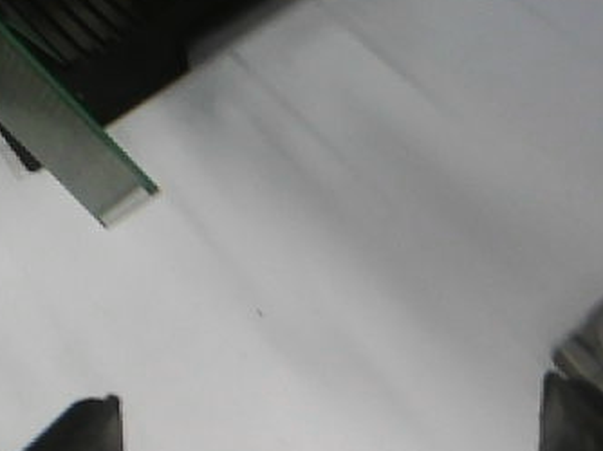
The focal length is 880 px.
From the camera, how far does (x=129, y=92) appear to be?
420mm

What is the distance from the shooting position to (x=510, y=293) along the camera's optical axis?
0.34 metres

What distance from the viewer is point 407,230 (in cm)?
36.4

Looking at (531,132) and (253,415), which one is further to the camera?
(531,132)

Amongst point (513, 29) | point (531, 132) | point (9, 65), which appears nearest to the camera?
point (9, 65)

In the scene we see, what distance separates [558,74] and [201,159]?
0.542 feet

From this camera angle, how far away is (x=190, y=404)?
33.6cm

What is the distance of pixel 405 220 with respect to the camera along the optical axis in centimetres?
36.6

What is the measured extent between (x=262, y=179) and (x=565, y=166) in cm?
13.0

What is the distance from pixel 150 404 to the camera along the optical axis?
1.111 feet

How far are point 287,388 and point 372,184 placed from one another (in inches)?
3.83

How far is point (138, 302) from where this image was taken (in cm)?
36.5

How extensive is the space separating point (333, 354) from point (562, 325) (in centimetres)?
8.7

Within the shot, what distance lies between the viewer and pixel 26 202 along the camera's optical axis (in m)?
0.40

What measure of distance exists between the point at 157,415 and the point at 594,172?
201 mm

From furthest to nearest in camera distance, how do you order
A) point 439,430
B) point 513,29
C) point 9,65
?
1. point 513,29
2. point 439,430
3. point 9,65

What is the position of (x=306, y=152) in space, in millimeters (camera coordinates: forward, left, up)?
(393, -2, 33)

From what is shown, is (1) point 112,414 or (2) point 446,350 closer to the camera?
(1) point 112,414

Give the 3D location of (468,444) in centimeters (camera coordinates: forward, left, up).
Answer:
(31.4, -5.9, -7.8)

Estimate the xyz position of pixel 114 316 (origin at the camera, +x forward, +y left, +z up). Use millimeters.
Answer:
(363, 76, -37)

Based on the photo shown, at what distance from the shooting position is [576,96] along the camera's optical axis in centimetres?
38.6

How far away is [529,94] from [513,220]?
67 millimetres

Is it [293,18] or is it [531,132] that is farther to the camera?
[293,18]
